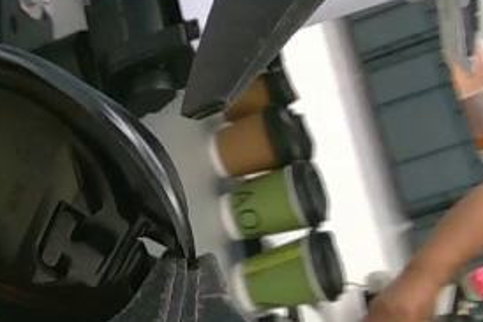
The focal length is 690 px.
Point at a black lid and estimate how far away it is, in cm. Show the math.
Pixel: (305, 175)
Endpoints: (301, 161), (321, 222)
Apparent size = √((321 - 301)² + (222 - 161)²) = 64 px
Physical size ≈ 7.7 cm
Depth = focal length × physical size / apparent size = 690 × 7.7 / 64 = 83.0 cm
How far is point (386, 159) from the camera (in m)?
2.433
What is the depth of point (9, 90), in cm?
14.6
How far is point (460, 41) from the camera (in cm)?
72.2
